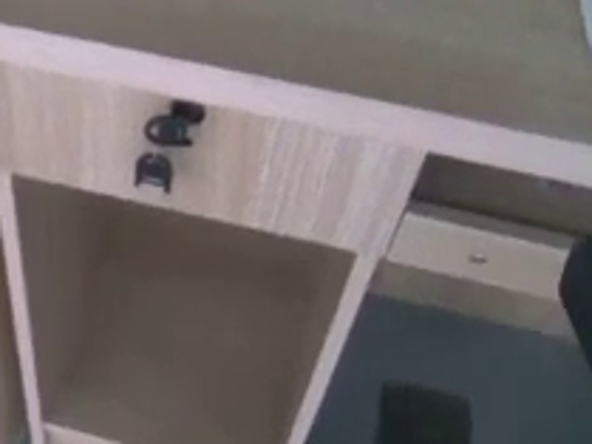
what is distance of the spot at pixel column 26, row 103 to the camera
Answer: 0.578 m.
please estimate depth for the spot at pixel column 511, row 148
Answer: 0.545 m.
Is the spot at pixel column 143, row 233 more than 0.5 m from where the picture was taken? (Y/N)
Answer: Y.
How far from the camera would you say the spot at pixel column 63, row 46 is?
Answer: 0.528 m.
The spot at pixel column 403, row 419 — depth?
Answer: 1.206 m.
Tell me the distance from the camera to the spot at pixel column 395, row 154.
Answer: 0.573 m.
